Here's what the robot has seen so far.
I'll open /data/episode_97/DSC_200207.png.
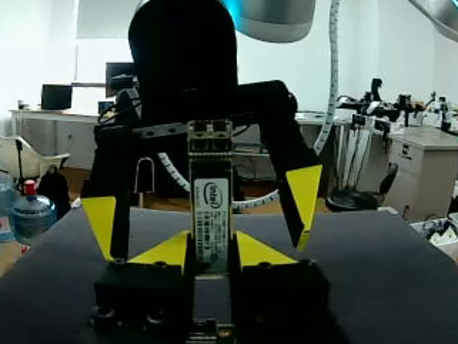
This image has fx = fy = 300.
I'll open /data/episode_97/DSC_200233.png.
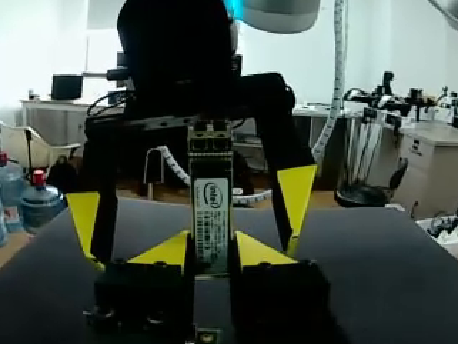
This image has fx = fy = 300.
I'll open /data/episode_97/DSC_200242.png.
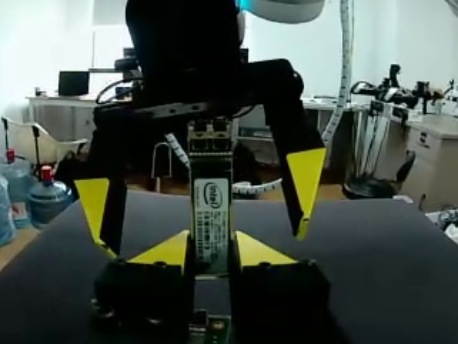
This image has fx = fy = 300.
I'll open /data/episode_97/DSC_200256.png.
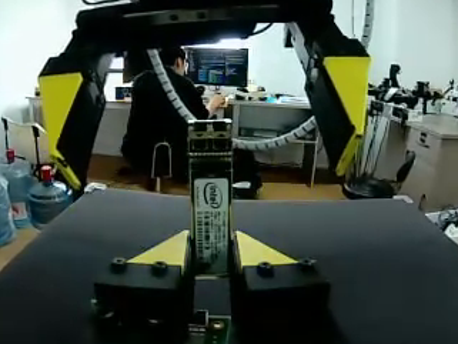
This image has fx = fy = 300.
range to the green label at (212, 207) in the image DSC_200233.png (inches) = 4
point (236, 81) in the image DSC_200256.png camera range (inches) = 104
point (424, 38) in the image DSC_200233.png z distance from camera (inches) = 95
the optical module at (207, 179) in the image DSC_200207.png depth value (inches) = 4
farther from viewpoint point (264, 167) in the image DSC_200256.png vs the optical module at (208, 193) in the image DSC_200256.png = point (264, 167) in the image DSC_200256.png
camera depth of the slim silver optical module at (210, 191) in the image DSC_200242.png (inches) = 4
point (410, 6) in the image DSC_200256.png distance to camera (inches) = 90
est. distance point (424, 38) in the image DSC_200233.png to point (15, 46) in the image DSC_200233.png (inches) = 155
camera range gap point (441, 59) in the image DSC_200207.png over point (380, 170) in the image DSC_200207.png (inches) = 16
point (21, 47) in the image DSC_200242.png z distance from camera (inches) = 77
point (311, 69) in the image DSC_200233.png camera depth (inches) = 107
